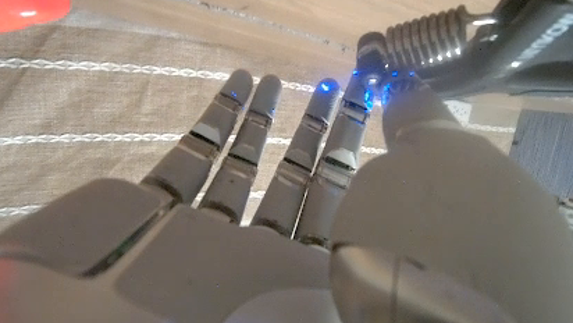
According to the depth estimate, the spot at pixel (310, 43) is 0.37 m from the camera.
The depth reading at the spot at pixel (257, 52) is 0.55 m.
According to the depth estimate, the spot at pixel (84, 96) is 0.49 m from the camera.
